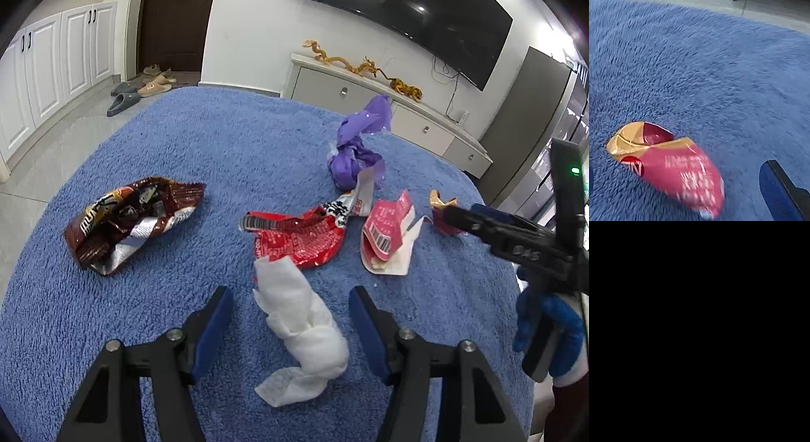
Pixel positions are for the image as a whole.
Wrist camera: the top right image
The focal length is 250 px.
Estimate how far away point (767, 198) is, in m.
0.096
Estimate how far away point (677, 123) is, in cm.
18.2
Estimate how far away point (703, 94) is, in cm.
19.8
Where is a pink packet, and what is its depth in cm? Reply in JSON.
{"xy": [677, 168], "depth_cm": 12.5}
